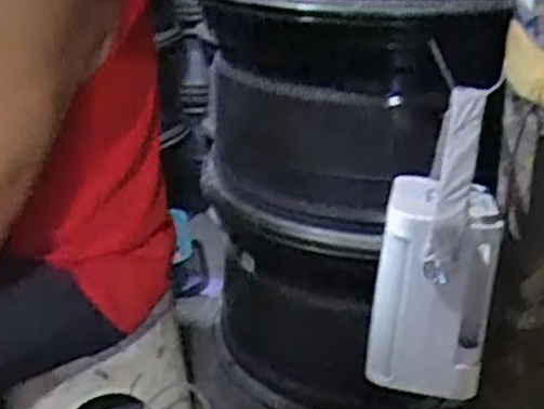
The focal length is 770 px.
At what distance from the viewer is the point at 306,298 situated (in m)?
1.002

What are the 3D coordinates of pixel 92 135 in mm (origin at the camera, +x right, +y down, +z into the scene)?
(-181, -69, 780)

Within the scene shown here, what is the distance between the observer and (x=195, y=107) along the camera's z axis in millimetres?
1797

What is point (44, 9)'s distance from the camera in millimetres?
712

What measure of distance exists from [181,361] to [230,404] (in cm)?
22.1

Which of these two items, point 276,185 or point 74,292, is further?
point 276,185

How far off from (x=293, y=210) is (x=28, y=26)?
37.7 centimetres

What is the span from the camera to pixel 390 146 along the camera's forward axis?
1015 millimetres

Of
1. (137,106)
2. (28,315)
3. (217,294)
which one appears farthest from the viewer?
(217,294)

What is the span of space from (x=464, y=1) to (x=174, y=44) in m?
0.957

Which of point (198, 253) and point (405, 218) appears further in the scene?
point (198, 253)

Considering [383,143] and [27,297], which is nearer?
[27,297]

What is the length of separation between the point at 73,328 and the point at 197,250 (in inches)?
26.41

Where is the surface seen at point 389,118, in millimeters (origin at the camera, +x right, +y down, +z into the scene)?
(149, -109, 973)

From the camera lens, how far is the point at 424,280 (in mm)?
663

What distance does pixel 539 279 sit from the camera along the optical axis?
2.346ft

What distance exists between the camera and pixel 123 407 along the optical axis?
108.2 cm

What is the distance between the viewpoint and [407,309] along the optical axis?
68.2 centimetres

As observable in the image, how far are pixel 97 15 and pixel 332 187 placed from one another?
335 mm

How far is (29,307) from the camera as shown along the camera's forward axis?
73.1 cm

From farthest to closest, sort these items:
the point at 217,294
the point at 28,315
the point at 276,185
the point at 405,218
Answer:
the point at 217,294 → the point at 276,185 → the point at 28,315 → the point at 405,218

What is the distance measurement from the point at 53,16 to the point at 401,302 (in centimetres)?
42.5

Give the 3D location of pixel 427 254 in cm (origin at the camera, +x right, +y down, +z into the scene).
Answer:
(13.2, 4.3, 65.4)
